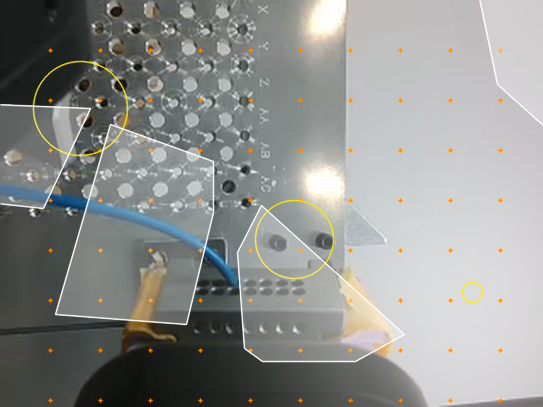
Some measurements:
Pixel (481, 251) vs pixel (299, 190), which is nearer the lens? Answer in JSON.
{"answer": "pixel (299, 190)"}
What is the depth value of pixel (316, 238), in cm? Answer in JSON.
{"answer_cm": 31.6}
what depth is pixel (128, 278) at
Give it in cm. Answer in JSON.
{"answer_cm": 29.6}
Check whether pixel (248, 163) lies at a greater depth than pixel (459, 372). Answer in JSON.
{"answer": false}
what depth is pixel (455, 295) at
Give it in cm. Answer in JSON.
{"answer_cm": 37.1}
